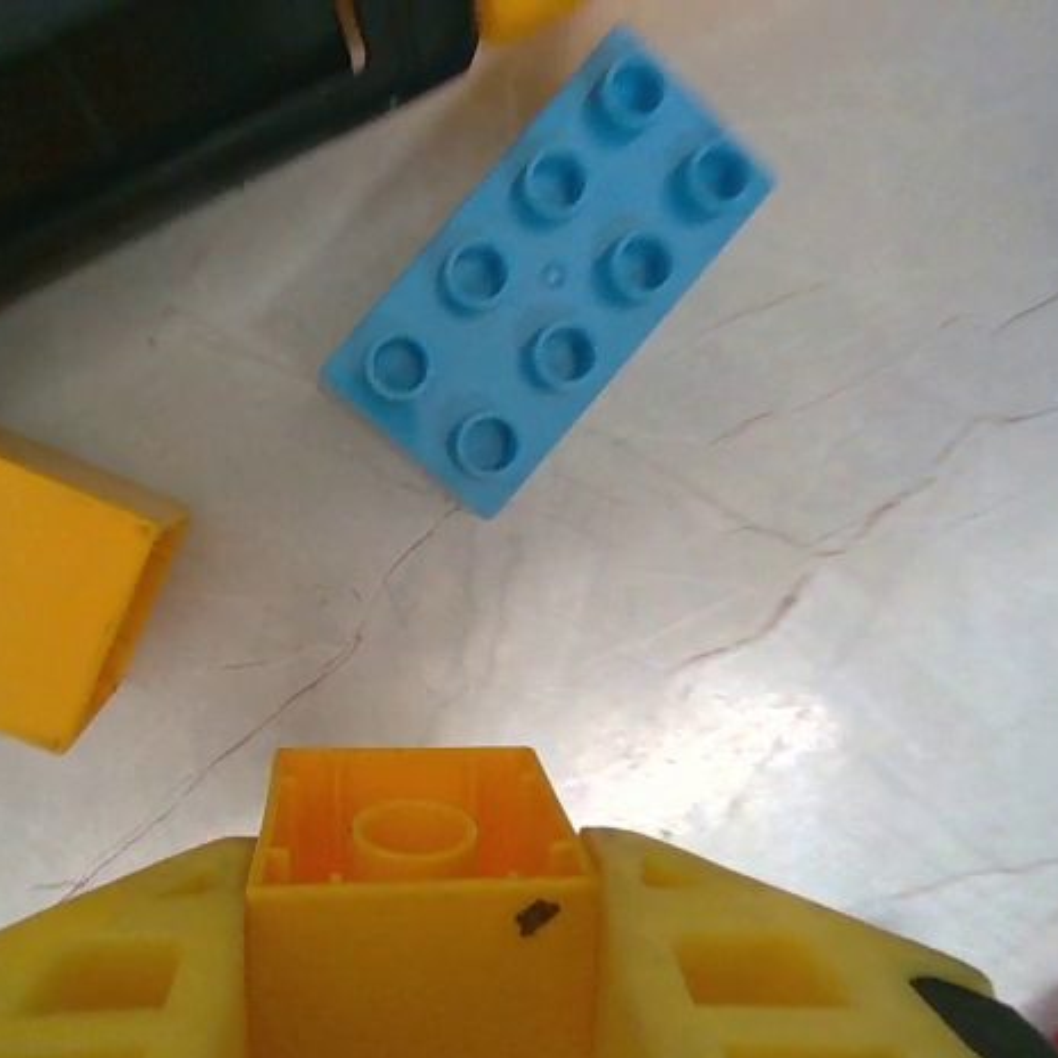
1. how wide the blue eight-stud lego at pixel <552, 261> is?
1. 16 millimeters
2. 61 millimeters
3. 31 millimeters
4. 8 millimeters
3
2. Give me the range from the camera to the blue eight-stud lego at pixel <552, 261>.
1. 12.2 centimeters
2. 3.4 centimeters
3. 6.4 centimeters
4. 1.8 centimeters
1
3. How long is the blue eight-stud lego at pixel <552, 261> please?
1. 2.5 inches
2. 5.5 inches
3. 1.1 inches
1
